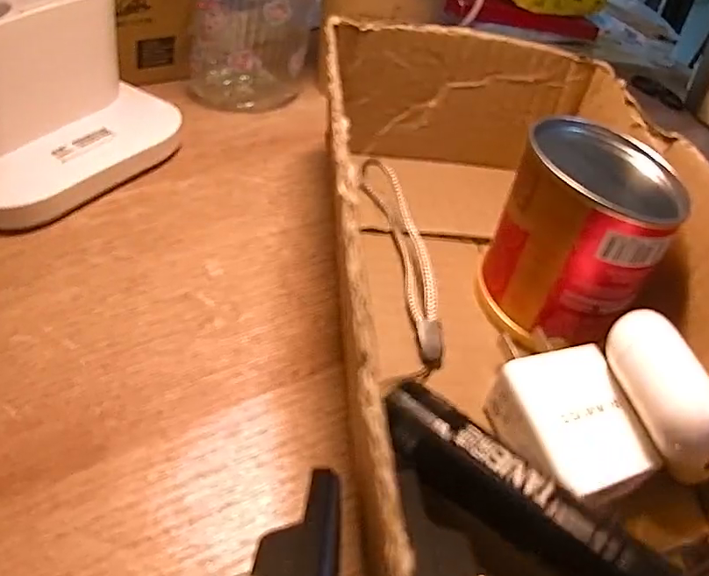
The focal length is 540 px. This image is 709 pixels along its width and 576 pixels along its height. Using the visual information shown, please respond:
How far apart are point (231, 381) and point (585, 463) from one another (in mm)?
97

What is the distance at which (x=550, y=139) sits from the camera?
0.150 metres

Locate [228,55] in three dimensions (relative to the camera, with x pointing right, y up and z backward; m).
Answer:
(-0.059, 0.112, -0.236)

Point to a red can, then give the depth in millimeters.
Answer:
(580,235), 140 millimeters

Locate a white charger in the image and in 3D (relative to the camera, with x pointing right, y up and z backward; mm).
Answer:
(570,427), at (55, -34, -125)

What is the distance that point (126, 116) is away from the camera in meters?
0.219

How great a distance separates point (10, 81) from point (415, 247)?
174 mm

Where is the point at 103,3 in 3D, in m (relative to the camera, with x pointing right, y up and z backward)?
(-0.106, 0.126, -0.191)

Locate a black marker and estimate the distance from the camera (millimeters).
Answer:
(519, 499), 105 millimeters

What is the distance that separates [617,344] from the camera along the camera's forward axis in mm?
135

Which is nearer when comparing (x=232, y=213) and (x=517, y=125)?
(x=232, y=213)

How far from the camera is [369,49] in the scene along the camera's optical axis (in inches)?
8.00

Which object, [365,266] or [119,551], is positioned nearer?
[119,551]

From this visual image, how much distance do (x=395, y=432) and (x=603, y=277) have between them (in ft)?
0.255

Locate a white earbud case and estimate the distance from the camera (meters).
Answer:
(666, 392), 0.121 meters

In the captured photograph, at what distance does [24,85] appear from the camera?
0.177 metres

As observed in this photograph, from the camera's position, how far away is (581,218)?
0.449ft

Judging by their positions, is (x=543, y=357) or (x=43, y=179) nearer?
(x=543, y=357)

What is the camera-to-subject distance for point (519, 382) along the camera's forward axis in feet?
0.439

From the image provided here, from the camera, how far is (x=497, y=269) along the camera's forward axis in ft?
0.558

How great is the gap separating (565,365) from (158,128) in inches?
7.22
